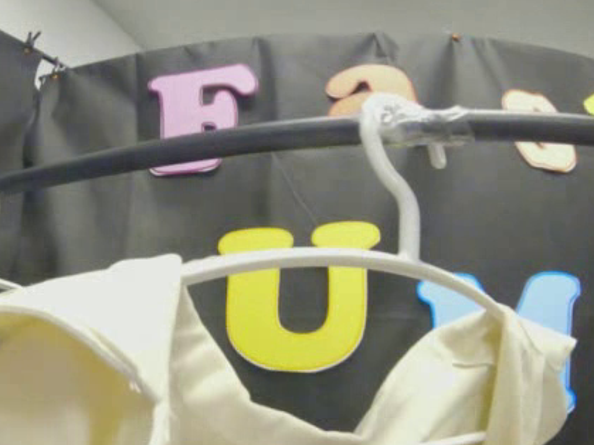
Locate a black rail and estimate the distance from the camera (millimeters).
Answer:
[260, 141], 275 millimeters

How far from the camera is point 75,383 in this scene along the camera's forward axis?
12.7 cm

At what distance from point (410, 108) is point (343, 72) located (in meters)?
0.895

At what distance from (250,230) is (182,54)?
0.651 metres

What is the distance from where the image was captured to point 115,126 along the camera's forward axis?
1.136 metres

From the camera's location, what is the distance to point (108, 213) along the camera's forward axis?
102.3cm

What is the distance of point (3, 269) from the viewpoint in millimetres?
940

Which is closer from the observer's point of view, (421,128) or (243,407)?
(243,407)

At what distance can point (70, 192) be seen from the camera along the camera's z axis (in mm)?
1057

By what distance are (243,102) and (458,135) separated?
927 millimetres

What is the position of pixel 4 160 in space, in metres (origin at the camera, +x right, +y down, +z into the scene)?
(-0.753, -0.219, 1.020)

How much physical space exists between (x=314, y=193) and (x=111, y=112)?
635 millimetres

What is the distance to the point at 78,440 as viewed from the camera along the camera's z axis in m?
0.124

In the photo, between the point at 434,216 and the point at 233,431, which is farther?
the point at 434,216

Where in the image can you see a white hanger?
[407, 228]

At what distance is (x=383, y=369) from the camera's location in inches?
30.02

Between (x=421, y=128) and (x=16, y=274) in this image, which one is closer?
(x=421, y=128)

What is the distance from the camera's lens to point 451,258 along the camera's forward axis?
816 mm

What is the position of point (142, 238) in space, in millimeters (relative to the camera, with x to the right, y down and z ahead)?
(-348, 40, 978)
